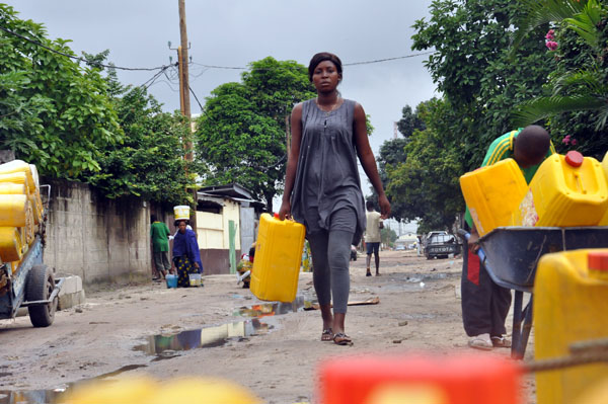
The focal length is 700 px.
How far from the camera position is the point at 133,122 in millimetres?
19422

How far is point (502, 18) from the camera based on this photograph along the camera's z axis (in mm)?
18547

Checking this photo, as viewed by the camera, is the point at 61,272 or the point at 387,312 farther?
the point at 61,272

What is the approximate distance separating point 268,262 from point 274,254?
0.29ft

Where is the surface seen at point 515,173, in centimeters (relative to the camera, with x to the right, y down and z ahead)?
(114, -15, 379)

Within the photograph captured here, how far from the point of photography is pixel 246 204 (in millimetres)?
34094

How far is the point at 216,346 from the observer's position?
220 inches

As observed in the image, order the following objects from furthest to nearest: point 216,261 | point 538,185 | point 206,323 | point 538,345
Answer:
1. point 216,261
2. point 206,323
3. point 538,185
4. point 538,345

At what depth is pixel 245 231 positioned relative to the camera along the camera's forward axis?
33750 mm

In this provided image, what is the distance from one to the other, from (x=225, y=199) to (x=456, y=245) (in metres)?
14.0

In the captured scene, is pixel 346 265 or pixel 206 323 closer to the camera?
pixel 346 265

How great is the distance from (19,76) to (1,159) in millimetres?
1402

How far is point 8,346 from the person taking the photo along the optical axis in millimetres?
6414

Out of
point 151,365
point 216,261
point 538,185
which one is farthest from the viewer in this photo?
point 216,261

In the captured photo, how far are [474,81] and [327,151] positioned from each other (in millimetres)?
13548

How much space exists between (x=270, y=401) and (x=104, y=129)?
38.7 ft

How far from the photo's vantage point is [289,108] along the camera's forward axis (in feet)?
148

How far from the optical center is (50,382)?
14.4 ft

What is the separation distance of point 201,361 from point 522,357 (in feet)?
6.84

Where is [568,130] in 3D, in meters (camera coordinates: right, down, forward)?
(3.79, -1.03, 10.07)

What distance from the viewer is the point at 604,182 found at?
130 inches

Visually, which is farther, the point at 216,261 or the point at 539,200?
the point at 216,261

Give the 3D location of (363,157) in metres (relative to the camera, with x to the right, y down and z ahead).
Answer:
(0.46, -0.35, 5.52)
